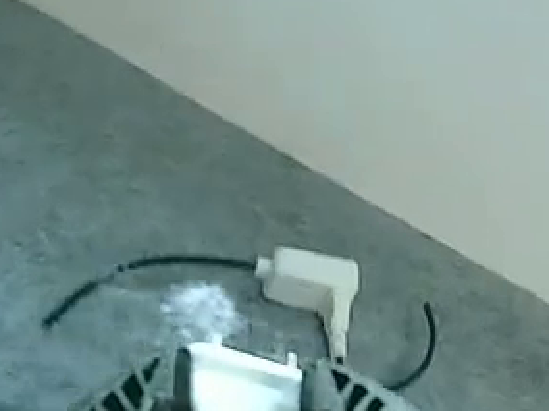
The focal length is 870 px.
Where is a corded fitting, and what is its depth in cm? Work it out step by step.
Location: (297, 278)
Edge pixels: (265, 295), (350, 311)
Span in pixels = √((350 - 265)² + (311 - 295)²) = 86 px
Physical span ≈ 4.6 cm
Depth = focal length · physical span / span in pixels = 870 · 4.6 / 86 = 46.5 cm
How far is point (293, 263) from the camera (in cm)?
46.4
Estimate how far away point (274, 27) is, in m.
0.59
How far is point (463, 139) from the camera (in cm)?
55.2
